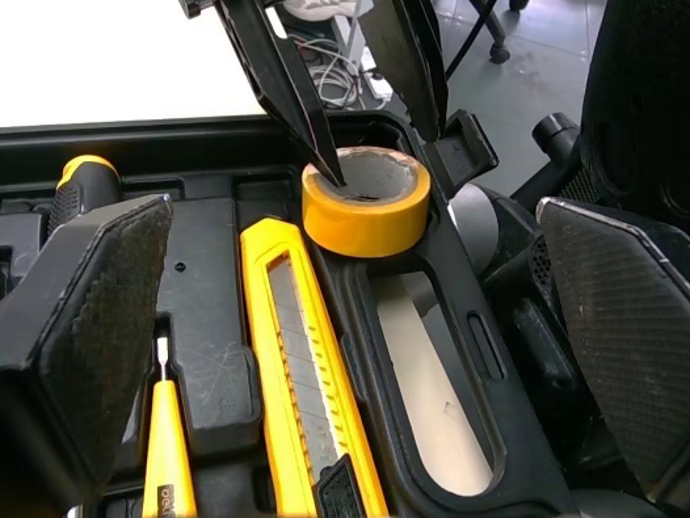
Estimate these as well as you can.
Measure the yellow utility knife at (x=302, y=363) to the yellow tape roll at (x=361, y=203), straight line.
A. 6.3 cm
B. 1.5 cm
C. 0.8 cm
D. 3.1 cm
A. 6.3 cm

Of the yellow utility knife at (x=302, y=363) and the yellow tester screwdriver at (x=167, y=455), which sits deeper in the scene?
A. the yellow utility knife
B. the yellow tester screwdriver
A. the yellow utility knife

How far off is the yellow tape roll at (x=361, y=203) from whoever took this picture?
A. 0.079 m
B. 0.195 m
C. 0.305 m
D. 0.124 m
B. 0.195 m

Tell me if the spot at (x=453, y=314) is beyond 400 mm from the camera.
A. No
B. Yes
A. No

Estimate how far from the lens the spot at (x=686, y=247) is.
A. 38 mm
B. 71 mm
B. 71 mm

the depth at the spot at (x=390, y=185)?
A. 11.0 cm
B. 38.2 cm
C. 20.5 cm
C. 20.5 cm

